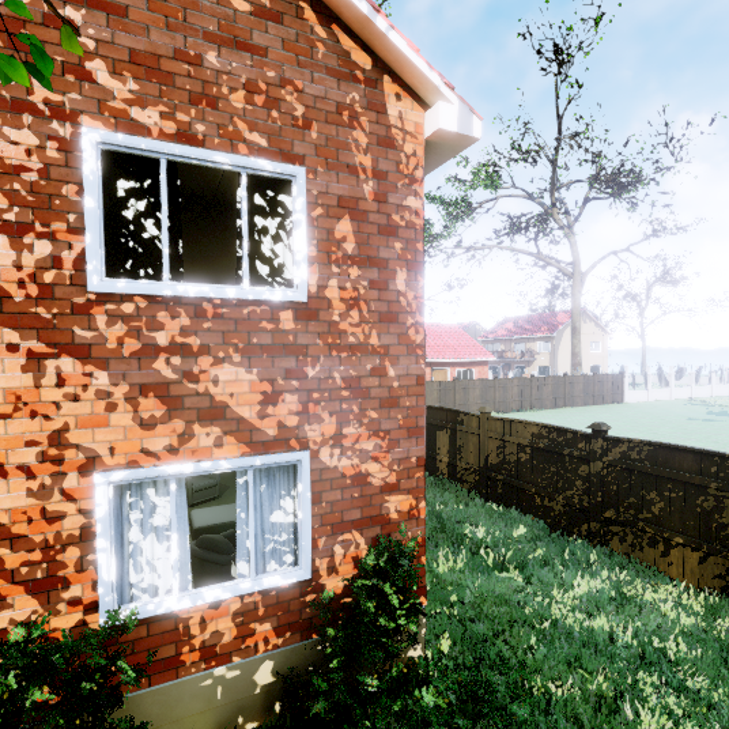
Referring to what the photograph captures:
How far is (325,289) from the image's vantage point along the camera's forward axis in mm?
4767

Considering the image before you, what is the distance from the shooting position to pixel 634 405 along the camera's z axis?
33.2m

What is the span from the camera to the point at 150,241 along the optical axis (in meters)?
4.14

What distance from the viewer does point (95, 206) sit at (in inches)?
150

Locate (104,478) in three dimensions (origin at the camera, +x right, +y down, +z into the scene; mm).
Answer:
(-2324, 1016, 3821)

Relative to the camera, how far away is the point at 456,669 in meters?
5.12

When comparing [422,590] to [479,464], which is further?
[479,464]

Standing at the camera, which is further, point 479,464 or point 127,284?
point 479,464

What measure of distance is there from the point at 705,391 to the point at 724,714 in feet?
148

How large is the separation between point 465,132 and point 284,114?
6.96ft

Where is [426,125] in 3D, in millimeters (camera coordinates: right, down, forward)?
(733, -2832, 5264)

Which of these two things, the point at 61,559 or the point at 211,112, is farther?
the point at 211,112

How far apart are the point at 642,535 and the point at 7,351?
9.42 meters

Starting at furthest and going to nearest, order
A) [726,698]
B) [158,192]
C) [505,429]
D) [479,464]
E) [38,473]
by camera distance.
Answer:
[479,464], [505,429], [726,698], [158,192], [38,473]

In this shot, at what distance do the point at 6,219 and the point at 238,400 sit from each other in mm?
2411

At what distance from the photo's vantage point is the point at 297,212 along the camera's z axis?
15.1 ft

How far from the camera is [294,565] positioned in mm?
4764

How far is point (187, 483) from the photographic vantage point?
29.2 ft

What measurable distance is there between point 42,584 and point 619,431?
24245 millimetres

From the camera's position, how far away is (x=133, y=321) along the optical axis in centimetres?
395

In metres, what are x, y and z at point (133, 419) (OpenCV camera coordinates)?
(-2.12, 0.51, 3.95)

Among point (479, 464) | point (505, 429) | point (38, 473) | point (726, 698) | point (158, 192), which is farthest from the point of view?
point (479, 464)

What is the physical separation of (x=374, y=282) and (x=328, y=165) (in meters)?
1.34
